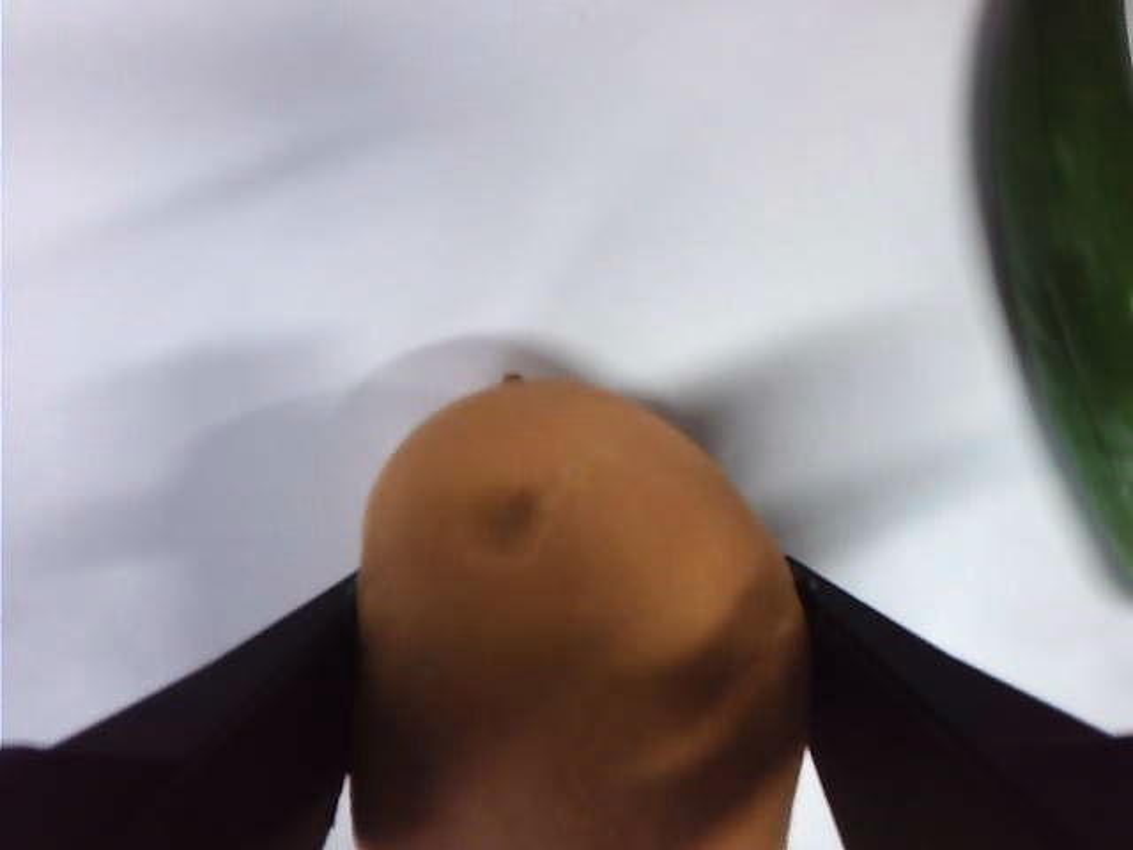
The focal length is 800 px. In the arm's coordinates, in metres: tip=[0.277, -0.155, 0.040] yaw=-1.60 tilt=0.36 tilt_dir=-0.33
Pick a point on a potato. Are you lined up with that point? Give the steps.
Potato: pixel (576, 620)
Where the gripper would land: (579, 588)
Gap right in the image ≈ -0.005 m
Gap up in the image ≈ 0.006 m (as if seen from straight overhead; perspective puts the point's pixel below the landing spot)
Image right, in the arm's axes = (cos(yaw), sin(yaw)) = (cos(-1.60), sin(-1.60)) = (-0.029, -1.000)
Image up, in the arm's axes = (-sin(yaw), cos(yaw)) = (1.000, -0.029)
Move = gap right · image right + gap up · image up = -0.005 · (-0.029, -1.000) + 0.006 · (1.000, -0.029) = (0.006, 0.005) m
Goal = tip + move = (0.277, -0.155) + (0.006, 0.005) = (0.283, -0.150) m
Distance to move = √(0.006² + 0.005²) = 0.008 m
Lined up (within 0.02 m)? 0.008 < 0.02, so yes
